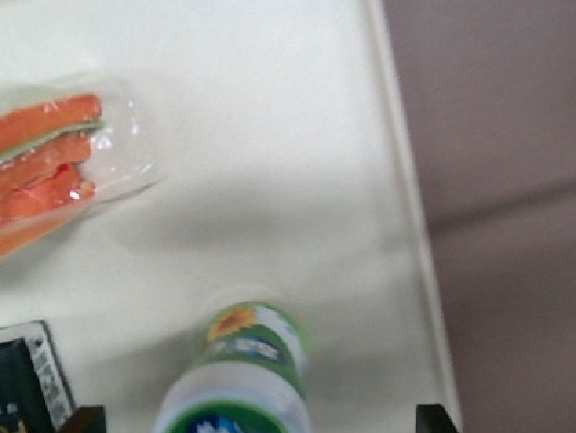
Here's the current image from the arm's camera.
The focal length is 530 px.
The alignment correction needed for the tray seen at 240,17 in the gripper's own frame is 1 inch to the left and 5 inches up.
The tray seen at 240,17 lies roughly 6 inches from the fingertips.
